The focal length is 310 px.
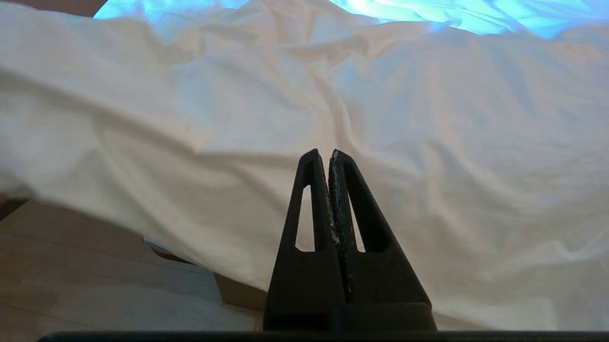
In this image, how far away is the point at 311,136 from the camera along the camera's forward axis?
28.4 centimetres

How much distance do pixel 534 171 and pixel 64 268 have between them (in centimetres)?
111.0

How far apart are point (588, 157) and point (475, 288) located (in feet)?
0.527

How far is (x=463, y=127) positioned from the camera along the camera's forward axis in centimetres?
28.1

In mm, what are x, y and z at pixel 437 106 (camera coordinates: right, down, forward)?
(126, -63, 293)

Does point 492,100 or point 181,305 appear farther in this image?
point 181,305

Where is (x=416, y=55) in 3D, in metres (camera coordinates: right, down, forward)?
(0.139, -0.147, 0.385)

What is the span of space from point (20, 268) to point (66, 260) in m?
0.121

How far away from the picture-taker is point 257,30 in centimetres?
35.8

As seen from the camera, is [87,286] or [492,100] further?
[87,286]

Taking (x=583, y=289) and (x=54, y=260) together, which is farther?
(x=54, y=260)

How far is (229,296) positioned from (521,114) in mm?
700

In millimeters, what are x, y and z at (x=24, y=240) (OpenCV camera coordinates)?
(-873, 213, 942)

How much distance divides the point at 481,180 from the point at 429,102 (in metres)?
0.087

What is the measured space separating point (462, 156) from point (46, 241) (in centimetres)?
117.4

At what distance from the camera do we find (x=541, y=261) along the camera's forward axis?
0.278 meters

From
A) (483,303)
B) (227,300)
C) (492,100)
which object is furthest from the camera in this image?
(227,300)

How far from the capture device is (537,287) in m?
0.281

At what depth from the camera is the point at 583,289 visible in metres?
0.283

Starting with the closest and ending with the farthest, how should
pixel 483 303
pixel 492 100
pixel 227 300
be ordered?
1. pixel 483 303
2. pixel 492 100
3. pixel 227 300

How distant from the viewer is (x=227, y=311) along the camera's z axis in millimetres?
767

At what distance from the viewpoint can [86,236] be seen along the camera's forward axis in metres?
0.950

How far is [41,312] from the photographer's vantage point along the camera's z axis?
0.773 meters
